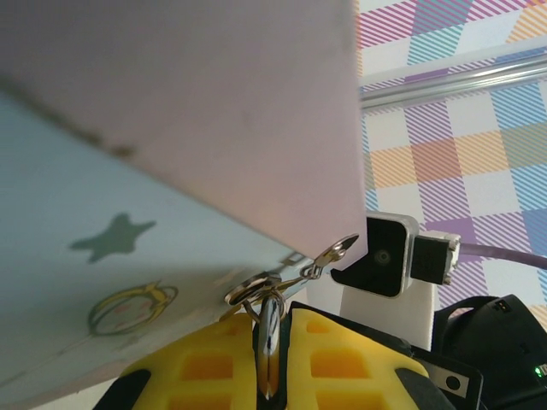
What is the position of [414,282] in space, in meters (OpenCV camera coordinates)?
(0.079, 0.042, 0.182)

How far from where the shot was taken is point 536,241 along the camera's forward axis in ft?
2.064

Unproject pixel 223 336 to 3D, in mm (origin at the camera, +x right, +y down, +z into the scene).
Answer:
(-10, 29, 75)

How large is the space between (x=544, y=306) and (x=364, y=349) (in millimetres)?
734

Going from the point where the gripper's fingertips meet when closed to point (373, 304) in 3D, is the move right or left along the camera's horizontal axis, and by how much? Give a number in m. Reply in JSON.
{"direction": "right", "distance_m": 0.059}

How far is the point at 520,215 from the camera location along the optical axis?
2.121 ft

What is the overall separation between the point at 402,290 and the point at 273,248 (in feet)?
0.406

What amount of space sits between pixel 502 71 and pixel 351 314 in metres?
0.736

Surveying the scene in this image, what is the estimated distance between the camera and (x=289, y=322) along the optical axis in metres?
0.084

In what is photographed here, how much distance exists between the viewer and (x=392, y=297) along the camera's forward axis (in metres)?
0.174

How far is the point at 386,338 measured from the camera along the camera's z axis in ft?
0.547

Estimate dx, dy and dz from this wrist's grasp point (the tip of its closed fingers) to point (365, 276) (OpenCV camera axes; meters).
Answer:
(0.052, 0.003, 0.089)

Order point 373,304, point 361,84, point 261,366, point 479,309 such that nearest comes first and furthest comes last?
point 261,366 < point 373,304 < point 479,309 < point 361,84

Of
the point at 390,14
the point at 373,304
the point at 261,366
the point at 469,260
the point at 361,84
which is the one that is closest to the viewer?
the point at 261,366

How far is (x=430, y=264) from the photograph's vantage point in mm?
172

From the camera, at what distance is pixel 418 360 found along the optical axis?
0.171 meters

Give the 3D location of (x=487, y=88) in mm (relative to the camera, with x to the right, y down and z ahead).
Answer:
(469, -252, 711)

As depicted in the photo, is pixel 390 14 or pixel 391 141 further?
pixel 391 141

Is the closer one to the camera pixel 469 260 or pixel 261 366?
pixel 261 366

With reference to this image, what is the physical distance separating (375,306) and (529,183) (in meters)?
0.658

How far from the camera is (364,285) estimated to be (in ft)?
0.599

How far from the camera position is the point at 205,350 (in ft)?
0.228

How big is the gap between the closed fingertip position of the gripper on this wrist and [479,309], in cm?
19.6

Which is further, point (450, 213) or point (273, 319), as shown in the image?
point (450, 213)

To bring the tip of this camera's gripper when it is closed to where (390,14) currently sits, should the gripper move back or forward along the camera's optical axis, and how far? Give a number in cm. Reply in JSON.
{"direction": "forward", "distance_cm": 45.5}

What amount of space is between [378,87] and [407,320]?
0.677m

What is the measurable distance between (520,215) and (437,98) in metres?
0.298
